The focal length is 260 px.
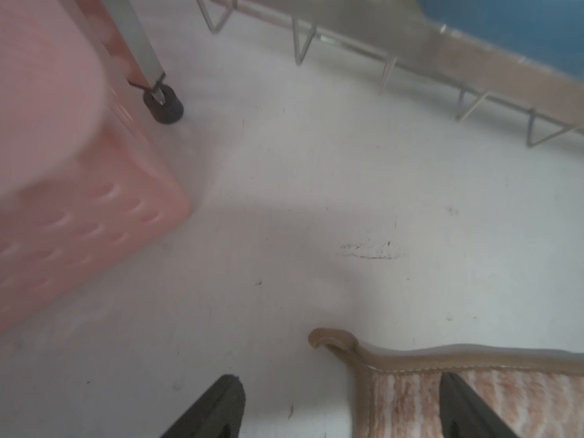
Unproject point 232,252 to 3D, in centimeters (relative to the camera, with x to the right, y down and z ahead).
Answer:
(-3.0, 1.7, 14.0)

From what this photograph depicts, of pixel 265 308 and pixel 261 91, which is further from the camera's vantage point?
pixel 261 91

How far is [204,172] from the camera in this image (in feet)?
0.49

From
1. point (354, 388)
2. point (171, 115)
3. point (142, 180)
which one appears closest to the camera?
point (142, 180)

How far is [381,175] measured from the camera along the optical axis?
0.16m

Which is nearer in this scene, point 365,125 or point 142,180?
point 142,180

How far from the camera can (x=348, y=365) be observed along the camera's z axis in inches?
5.10

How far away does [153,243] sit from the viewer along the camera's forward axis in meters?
0.14

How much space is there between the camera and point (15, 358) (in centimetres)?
12.4

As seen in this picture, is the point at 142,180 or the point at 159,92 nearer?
the point at 142,180

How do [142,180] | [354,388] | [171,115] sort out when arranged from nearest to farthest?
[142,180] < [354,388] < [171,115]

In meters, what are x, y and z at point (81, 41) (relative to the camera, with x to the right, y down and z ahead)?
(-0.049, -0.039, 0.066)

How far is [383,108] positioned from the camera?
0.547 ft

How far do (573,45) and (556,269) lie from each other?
120 millimetres

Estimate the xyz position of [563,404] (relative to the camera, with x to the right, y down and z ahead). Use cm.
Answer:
(15.0, 9.6, 12.9)

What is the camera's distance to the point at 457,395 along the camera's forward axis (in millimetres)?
75

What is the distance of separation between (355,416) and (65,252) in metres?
0.14

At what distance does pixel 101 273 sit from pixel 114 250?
25mm

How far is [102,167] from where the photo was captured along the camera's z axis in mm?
76

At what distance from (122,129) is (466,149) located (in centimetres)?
18.4

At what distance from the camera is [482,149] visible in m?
0.16

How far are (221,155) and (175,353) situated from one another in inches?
3.85

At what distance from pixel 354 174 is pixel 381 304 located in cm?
7.1
